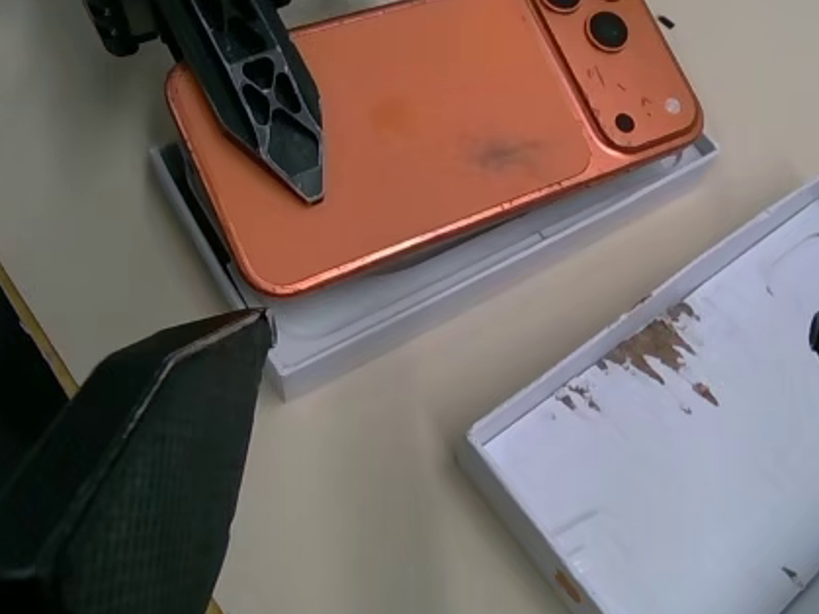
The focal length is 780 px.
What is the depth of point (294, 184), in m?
0.225
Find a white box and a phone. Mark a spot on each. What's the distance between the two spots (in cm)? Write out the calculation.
White box: at (667, 472), depth ≈ 25.1 cm
Phone: at (479, 100), depth ≈ 25.8 cm
Offset across the image ≈ 13.7 cm
Depth offset = 25.8 - 25.1 = 0.7 cm
Total distance = √(offset across the image² + depth offset²) = √(13.7² + 0.7²) = 13.7 cm
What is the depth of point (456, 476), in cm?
24.7
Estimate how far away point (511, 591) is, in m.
0.232
